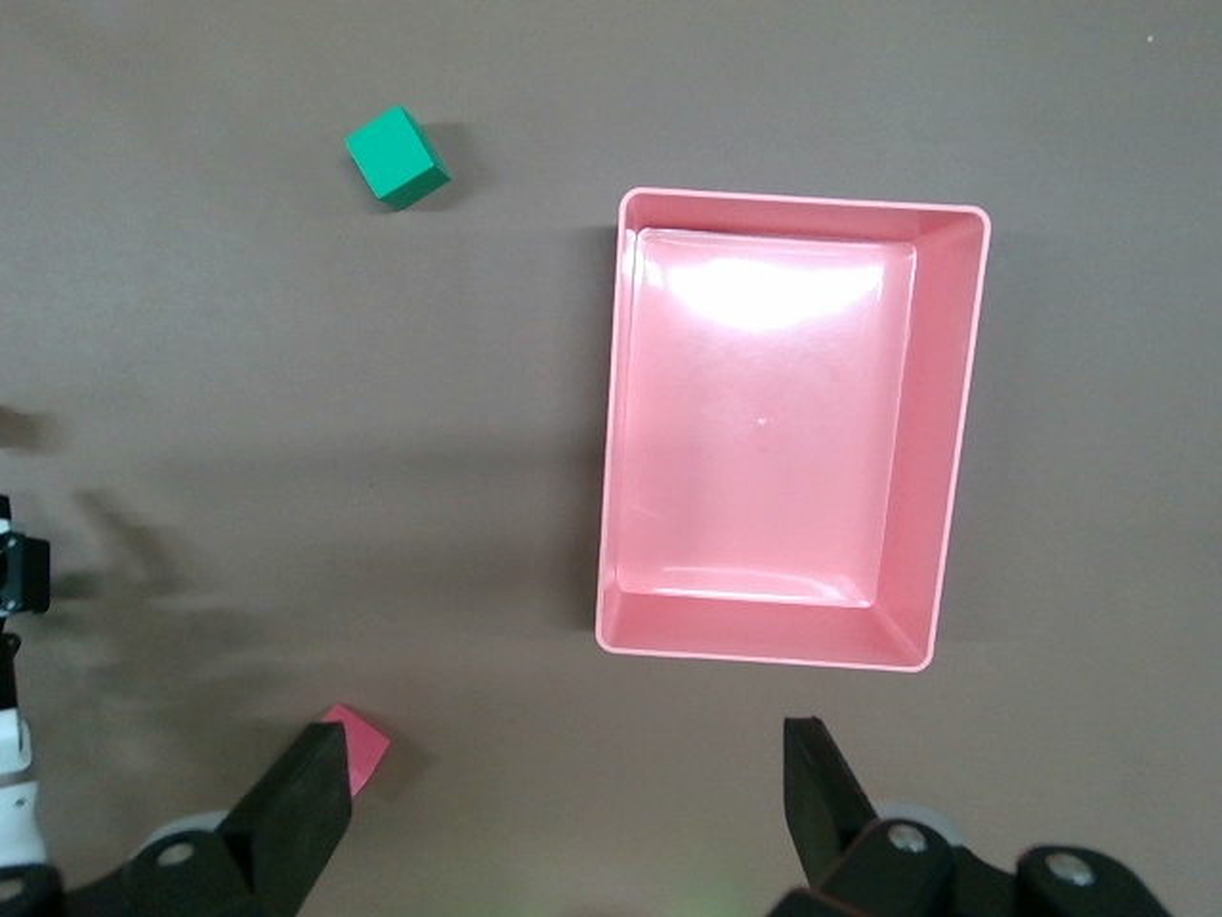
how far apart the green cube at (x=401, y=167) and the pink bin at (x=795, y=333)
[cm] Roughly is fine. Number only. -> 32
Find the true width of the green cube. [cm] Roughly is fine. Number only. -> 5
